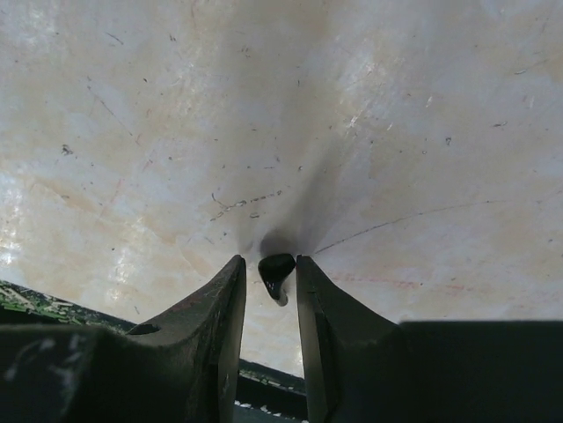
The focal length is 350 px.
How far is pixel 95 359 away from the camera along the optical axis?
0.103 ft

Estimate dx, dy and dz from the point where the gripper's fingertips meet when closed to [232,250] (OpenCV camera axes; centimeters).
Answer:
(-1.8, -0.4, 0.3)

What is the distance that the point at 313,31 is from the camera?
4.09 inches

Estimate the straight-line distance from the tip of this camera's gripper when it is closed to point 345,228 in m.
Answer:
0.03

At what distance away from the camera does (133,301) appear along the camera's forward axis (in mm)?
171

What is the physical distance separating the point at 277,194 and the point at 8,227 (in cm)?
11.7

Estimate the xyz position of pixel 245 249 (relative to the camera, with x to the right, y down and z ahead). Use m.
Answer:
(-0.016, 0.016, 0.152)

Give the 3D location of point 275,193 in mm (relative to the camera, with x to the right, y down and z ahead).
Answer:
(-2, -8, 136)

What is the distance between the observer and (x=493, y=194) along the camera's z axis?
136mm

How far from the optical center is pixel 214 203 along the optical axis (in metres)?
0.14

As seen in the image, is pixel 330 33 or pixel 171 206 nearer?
pixel 330 33

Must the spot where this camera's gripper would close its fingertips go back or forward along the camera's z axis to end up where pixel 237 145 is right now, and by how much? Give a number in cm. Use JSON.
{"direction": "back", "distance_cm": 2.4}

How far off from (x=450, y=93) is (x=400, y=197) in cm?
4.2

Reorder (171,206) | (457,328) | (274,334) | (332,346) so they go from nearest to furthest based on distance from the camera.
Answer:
(457,328)
(332,346)
(171,206)
(274,334)

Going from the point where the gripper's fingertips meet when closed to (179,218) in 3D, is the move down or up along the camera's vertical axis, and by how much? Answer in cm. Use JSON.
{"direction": "up", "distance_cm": 1.8}

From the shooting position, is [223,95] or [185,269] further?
[185,269]

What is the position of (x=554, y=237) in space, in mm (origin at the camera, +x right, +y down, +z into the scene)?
(118, 10, 148)

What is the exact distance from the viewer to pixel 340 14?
0.10m

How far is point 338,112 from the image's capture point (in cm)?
11.8

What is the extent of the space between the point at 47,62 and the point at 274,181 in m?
0.08

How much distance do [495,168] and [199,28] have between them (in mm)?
116

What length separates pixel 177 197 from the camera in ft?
0.45

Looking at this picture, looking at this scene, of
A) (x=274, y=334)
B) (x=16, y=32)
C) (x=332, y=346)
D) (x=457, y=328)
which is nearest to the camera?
(x=457, y=328)

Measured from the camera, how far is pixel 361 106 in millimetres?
117

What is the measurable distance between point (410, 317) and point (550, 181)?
0.290 feet

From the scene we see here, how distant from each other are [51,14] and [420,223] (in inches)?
5.82

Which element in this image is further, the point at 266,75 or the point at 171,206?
the point at 171,206
